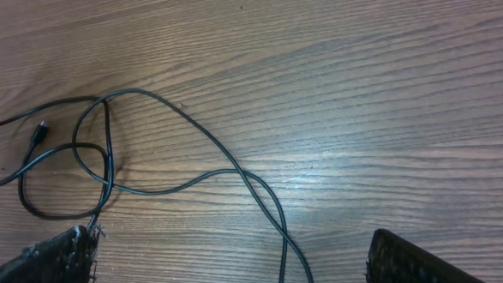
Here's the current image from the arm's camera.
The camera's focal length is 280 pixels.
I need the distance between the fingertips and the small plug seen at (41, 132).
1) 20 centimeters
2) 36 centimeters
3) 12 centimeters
2

